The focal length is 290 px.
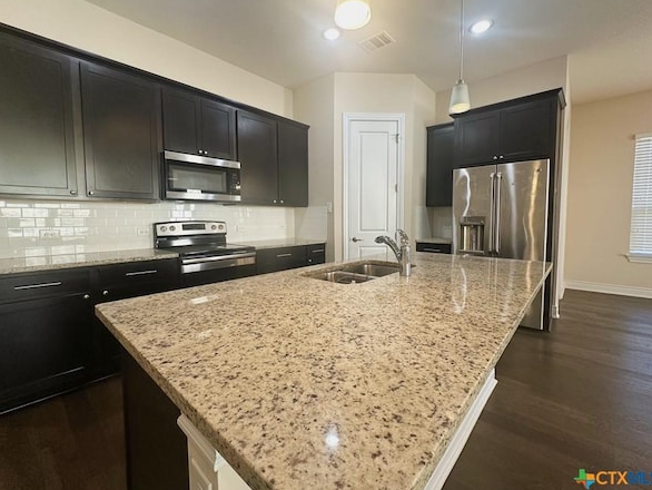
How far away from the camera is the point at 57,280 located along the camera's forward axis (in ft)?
5.99

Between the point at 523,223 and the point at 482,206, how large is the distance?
433mm

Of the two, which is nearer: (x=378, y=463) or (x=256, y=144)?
(x=378, y=463)

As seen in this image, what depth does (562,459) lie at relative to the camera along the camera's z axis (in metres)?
1.51

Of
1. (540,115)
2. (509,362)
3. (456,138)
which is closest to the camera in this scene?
(509,362)

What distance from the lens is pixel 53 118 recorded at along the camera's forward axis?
1953 millimetres

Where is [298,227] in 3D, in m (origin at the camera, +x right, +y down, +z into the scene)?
(-0.39, -0.25, 4.10)

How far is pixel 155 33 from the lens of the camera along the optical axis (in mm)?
2676

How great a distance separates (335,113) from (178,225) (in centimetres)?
225

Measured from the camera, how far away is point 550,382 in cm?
219

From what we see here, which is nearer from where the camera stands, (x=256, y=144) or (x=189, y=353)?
(x=189, y=353)

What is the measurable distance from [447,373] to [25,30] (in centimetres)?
307

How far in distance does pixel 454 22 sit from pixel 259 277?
2.85 m

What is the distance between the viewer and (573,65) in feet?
11.1

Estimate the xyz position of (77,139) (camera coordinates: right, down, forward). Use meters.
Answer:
(-1.80, -0.76, 2.06)

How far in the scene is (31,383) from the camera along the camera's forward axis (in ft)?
5.87

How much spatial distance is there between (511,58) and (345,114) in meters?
1.90

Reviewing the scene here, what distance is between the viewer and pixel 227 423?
1.41ft

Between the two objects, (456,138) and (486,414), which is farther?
(456,138)

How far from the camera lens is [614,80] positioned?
3755 millimetres

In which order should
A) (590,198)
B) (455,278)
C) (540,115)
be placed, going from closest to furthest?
1. (455,278)
2. (540,115)
3. (590,198)

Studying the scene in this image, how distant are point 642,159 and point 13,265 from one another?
6.87 meters

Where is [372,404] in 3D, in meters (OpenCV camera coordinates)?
(0.07, 0.25, 0.48)
